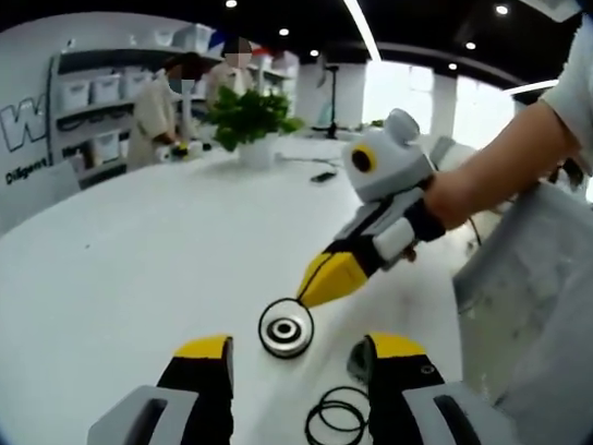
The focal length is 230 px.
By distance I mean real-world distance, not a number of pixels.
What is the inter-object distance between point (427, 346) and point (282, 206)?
1.249ft

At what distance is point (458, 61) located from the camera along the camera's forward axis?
3.106m

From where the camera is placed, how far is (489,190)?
18.9 cm

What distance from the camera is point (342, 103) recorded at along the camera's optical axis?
14.307ft

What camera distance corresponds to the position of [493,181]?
184 millimetres

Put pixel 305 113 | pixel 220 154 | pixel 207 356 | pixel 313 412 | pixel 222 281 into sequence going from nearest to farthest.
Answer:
pixel 207 356
pixel 313 412
pixel 222 281
pixel 220 154
pixel 305 113

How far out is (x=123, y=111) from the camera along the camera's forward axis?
1.801 m

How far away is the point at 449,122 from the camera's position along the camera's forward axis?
3848mm

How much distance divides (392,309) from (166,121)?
1.347m

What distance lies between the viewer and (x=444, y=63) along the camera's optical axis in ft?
11.089

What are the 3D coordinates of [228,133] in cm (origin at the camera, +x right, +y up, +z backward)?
(-23.4, 30.8, -73.9)

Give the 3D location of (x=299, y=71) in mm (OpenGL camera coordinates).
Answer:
(57, 3170, -4136)

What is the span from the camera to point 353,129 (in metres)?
3.944

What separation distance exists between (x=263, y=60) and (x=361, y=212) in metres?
3.787

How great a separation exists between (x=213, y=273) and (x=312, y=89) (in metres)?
4.844

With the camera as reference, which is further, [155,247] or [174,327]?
[155,247]

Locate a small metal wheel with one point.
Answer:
[286,329]

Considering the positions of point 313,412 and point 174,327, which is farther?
point 174,327
